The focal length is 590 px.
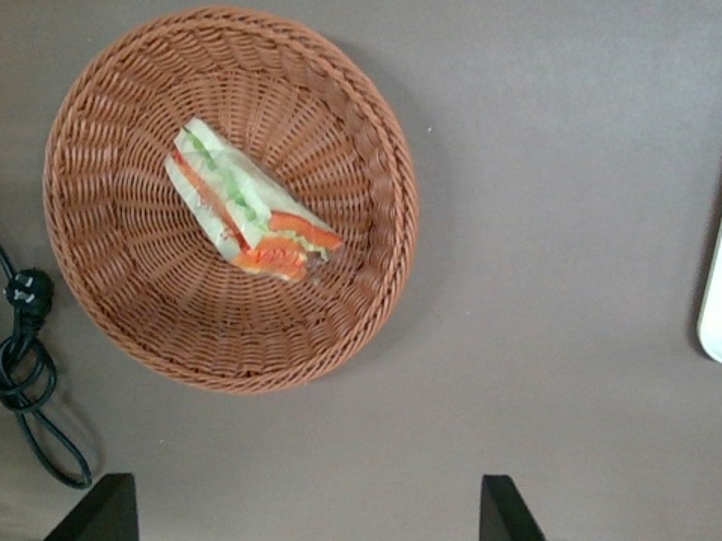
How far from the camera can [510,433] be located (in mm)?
527

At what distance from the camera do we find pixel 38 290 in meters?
0.512

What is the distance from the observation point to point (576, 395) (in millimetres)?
513

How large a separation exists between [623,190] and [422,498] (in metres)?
0.330

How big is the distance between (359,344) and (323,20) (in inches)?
9.96

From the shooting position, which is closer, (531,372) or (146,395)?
(531,372)

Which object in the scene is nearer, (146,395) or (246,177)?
(246,177)

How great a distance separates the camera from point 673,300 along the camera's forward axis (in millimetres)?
486

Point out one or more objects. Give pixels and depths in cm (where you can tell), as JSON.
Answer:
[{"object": "black cable", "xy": [21, 362]}, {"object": "sandwich", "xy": [247, 210], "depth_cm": 38.0}, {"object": "basket", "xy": [113, 288], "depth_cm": 49.0}]

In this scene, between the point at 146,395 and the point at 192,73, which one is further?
the point at 146,395

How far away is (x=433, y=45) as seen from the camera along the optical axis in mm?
456

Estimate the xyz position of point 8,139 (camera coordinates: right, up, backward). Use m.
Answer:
(-0.304, 0.113, -0.504)

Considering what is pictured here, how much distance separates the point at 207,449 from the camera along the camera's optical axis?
56.0 centimetres

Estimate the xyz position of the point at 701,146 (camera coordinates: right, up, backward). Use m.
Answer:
(0.263, 0.095, -0.456)

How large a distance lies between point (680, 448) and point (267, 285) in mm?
395

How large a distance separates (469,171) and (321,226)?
0.130 m

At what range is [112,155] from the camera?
48.3 centimetres

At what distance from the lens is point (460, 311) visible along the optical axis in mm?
504
